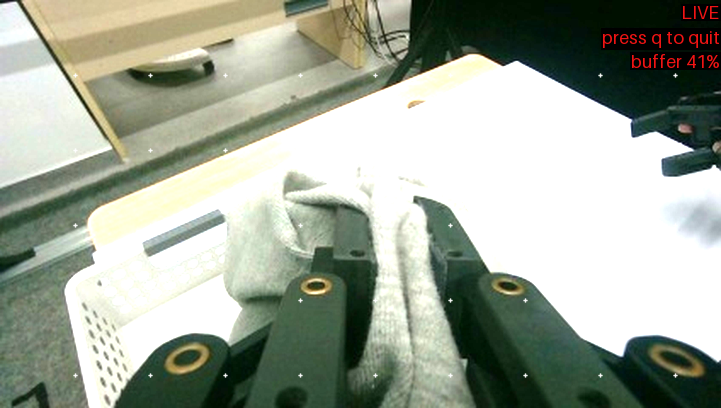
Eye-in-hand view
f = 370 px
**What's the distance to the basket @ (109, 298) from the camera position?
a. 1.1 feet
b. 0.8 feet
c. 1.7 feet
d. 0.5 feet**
a

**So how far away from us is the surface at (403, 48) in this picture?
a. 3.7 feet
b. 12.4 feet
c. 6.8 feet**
c

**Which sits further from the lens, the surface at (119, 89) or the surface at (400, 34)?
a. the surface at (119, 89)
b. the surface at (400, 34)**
b

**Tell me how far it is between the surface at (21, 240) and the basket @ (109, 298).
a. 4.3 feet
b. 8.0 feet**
a

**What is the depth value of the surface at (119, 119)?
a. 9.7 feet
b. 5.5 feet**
b

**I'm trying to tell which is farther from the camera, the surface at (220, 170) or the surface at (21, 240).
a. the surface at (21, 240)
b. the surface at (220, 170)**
a

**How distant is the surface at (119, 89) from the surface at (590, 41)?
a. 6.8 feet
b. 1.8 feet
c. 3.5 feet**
a

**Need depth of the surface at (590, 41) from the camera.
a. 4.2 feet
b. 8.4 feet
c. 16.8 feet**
a

